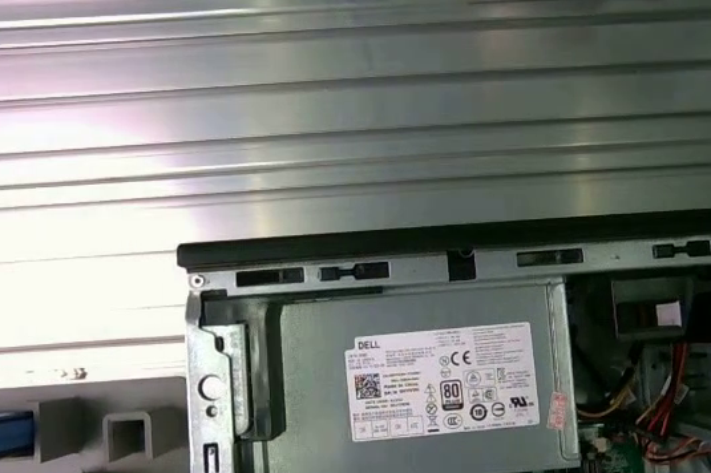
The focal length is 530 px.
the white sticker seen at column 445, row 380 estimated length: 0.077 m
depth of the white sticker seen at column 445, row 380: 0.215 m
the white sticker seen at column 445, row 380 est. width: 0.042 m
